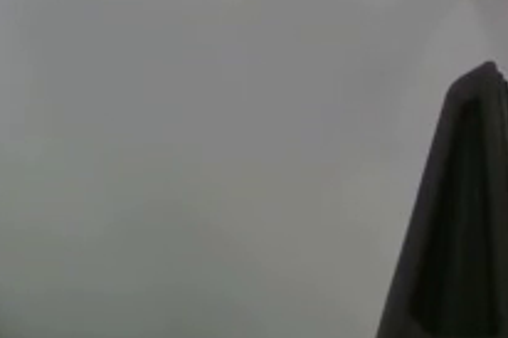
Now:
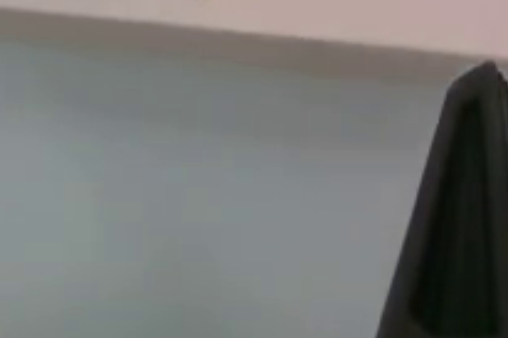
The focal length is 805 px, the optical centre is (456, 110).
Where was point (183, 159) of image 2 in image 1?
out of view
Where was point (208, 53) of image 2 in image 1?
out of view
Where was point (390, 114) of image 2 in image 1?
out of view
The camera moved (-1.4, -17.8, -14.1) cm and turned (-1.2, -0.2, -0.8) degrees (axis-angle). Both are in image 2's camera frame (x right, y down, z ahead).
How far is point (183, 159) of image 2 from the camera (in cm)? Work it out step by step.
Same point in image 1: out of view, so can't triangulate
Estimated depth ≈ 35.8 cm
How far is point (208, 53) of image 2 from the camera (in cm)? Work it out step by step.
Same point in image 1: out of view, so can't triangulate
Estimated depth ≈ 32.0 cm
